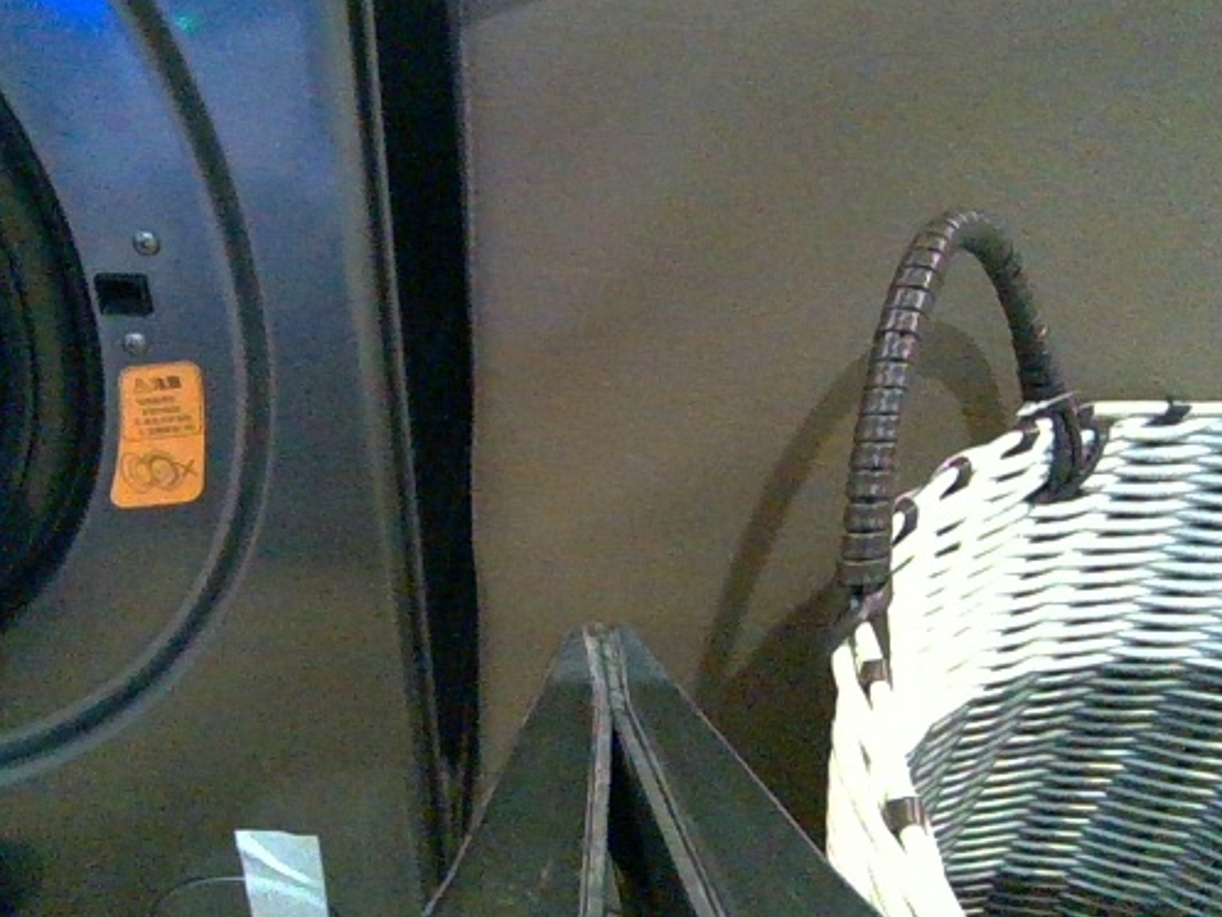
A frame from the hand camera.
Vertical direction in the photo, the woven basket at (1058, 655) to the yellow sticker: up.
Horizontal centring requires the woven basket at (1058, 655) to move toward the left.
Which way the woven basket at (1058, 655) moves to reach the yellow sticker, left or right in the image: left.
